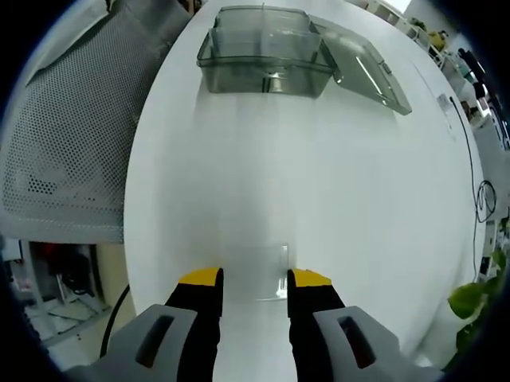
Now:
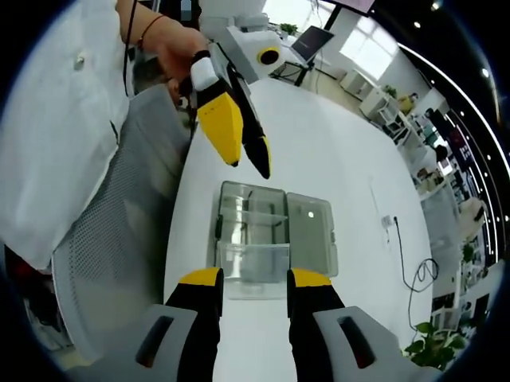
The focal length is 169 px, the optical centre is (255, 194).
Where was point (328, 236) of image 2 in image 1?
[381, 66]
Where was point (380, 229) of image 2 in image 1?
[438, 109]
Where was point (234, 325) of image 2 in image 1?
[244, 177]
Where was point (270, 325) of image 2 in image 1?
[322, 183]
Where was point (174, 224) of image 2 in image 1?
[166, 61]
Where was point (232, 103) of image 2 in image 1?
out of view
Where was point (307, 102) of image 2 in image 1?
out of view
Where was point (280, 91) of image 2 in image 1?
out of view
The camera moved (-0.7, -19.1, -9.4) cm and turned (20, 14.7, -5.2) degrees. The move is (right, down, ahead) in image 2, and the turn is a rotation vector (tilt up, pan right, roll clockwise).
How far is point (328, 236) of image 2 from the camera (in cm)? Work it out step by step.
Same point in image 1: (381, 66)
Lens distortion: too large to triangulate
Depth ≈ 32.1 cm
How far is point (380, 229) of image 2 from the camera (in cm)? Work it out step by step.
Same point in image 1: (438, 109)
Lens distortion: too large to triangulate
Depth ≈ 42.0 cm
